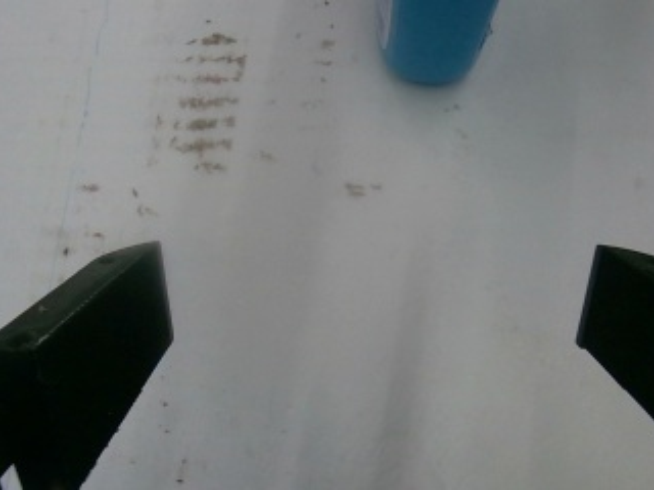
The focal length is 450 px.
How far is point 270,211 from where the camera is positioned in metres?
0.20

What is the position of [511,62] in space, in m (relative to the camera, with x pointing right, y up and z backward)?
(0.087, 0.086, -0.207)

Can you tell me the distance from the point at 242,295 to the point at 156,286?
0.11 meters

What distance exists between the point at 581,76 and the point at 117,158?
0.729 ft

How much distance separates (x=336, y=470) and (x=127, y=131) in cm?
18.3

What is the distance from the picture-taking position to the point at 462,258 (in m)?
0.19

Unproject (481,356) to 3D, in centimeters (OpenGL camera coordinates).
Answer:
(6.5, -4.7, -18.6)

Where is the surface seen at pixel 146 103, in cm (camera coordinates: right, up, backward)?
(-8.9, 7.0, -21.8)

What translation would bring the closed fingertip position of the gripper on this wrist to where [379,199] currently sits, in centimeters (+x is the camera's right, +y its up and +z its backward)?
(1.3, 2.8, -8.7)

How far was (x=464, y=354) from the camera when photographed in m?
0.19

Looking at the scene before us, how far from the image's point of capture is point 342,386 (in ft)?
0.62

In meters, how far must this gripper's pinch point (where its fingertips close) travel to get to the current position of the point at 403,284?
0.08

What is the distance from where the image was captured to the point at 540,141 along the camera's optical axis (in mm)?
199

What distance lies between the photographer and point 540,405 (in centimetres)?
18.1

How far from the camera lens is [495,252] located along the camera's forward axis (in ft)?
0.63

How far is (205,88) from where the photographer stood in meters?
0.22

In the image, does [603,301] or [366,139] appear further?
[366,139]

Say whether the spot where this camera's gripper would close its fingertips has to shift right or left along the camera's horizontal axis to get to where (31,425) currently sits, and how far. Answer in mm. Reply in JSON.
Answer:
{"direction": "left", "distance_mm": 52}

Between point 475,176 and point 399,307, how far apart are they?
0.223ft

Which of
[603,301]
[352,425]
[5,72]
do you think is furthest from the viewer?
[5,72]

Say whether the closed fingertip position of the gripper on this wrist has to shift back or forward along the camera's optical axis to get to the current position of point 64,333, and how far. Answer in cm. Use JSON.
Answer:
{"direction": "back", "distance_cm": 4.9}

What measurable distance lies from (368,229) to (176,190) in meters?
0.09

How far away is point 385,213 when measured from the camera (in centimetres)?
19.9

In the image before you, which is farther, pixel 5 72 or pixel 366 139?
pixel 5 72

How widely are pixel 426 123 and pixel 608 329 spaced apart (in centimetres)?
14.5

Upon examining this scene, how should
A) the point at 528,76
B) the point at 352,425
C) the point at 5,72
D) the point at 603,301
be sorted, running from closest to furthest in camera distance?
1. the point at 603,301
2. the point at 352,425
3. the point at 528,76
4. the point at 5,72

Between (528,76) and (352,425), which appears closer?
(352,425)
